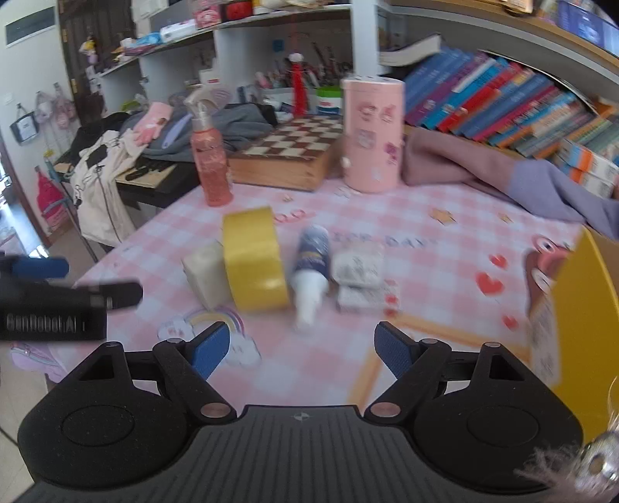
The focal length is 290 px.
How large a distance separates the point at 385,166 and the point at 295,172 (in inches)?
5.06

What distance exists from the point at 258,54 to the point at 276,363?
0.87 m

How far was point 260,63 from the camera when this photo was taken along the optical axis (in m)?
0.74

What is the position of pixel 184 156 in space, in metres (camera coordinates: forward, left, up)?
(0.496, 0.219, 0.193)

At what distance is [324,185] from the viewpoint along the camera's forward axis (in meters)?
0.43

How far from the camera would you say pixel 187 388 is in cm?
6.3

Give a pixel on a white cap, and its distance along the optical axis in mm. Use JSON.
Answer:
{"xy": [310, 292], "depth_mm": 241}

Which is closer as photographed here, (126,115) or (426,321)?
(426,321)

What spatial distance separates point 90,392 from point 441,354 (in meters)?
0.10

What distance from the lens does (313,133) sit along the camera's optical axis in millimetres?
483

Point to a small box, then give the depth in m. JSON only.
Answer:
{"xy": [364, 298], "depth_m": 0.246}

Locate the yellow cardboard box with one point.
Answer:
(580,329)

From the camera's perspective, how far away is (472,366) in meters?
0.08

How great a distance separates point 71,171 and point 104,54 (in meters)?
1.18

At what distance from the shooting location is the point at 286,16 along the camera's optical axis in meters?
0.50

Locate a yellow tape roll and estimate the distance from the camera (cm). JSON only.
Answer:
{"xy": [255, 263], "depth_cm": 21.4}

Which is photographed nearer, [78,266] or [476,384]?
[476,384]

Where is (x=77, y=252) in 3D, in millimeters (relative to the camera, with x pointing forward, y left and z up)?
(1689, 1656, 43)

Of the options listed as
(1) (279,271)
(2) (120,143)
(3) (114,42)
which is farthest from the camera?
(3) (114,42)

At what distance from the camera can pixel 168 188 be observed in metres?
0.46

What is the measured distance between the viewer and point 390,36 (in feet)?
1.83

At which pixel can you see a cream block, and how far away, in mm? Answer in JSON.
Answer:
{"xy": [207, 277], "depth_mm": 240}
